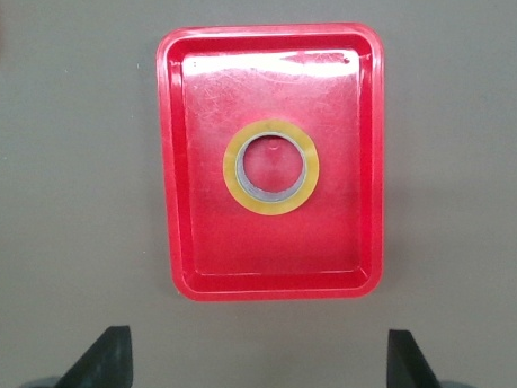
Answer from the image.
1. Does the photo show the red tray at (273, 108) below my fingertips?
no
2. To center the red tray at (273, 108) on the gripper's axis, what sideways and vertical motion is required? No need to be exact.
left 1 cm / up 10 cm
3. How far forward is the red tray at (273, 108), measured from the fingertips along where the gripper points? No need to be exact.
39 cm
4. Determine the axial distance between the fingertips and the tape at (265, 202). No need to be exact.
35 cm
